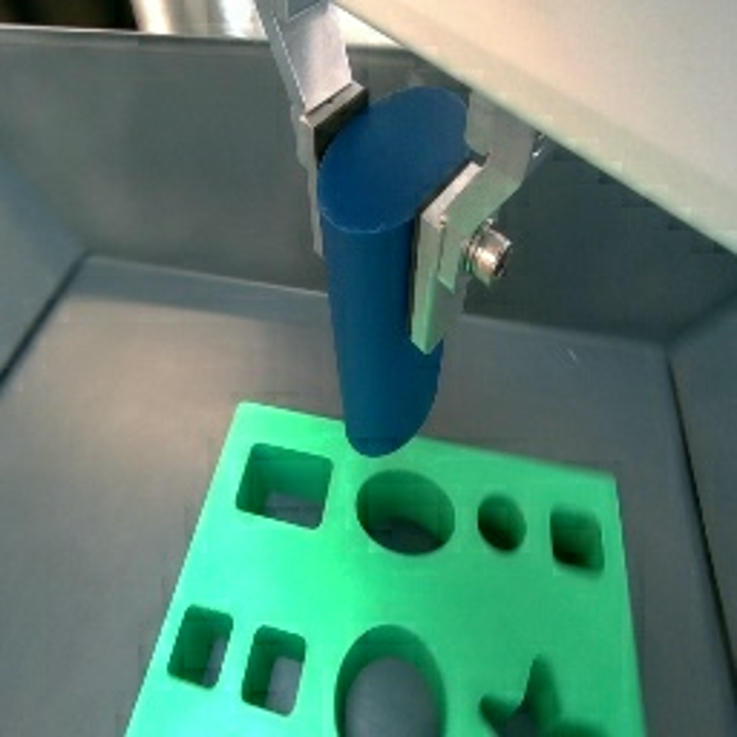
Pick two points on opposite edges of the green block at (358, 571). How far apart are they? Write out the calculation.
Real size ≈ 23.0 cm
Endpoints: (182, 571), (623, 571)
Size in the image = 623 − 182 = 441 px
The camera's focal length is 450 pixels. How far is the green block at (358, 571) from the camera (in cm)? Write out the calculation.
Distance from the camera = focal length × real size ÷ size in the image = 450 × 23.0 ÷ 441 = 23.5 cm
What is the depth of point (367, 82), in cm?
31.6
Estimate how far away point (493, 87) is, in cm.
7.6
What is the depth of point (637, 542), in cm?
28.5
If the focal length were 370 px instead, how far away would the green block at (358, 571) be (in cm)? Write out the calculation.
Distance from the camera = focal length × real size ÷ size in the image = 370 × 23.0 ÷ 441 = 19.3 cm
